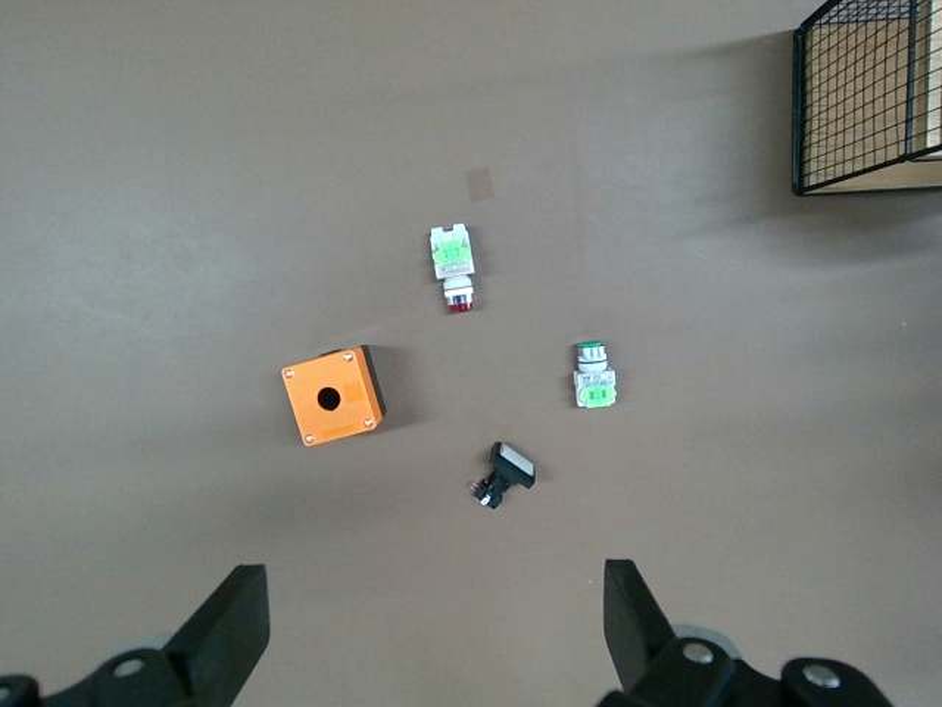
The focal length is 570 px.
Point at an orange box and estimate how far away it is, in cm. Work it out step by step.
Pixel: (334, 396)
Edge pixels: (293, 408), (378, 383)
Apparent size = √((378 - 293)² + (408 - 383)²) = 89 px
Actual size ≈ 8.1 cm
Distance = focal length · actual size / apparent size = 570 · 8.1 / 89 = 51.9 cm
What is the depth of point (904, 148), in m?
0.426
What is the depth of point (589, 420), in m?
0.591
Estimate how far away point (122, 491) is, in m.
0.601
